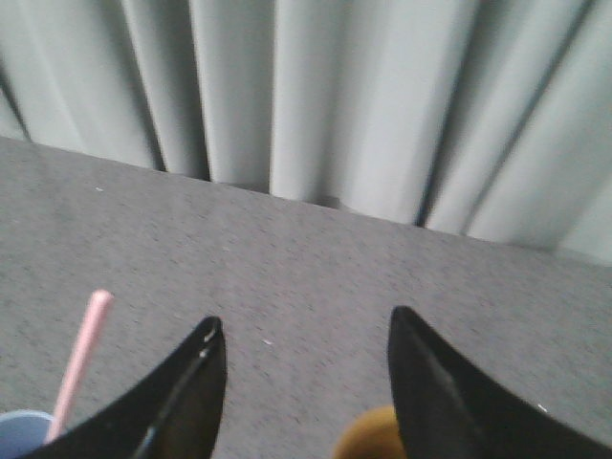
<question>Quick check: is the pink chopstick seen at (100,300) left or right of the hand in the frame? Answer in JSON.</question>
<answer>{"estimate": "left"}</answer>
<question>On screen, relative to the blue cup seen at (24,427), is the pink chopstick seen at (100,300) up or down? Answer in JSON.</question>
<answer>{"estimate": "up"}</answer>
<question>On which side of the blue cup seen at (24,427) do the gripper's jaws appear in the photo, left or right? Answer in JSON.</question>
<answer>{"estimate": "right"}</answer>
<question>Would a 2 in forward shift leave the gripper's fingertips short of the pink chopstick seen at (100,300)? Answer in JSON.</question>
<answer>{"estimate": true}</answer>
